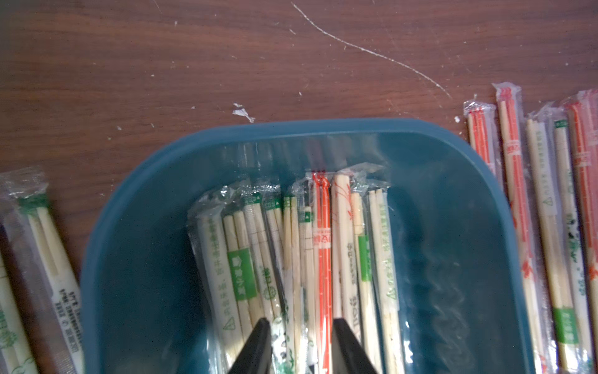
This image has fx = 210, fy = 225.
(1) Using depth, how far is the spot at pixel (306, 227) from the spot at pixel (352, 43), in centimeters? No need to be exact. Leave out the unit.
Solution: 13
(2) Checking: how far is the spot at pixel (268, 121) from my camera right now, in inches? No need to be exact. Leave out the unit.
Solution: 6
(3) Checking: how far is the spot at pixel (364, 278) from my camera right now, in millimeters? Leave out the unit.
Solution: 129
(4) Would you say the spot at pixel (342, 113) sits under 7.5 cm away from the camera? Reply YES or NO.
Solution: NO
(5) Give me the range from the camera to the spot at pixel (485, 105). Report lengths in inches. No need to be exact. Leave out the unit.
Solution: 7
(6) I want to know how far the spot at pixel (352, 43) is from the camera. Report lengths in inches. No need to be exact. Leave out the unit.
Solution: 6
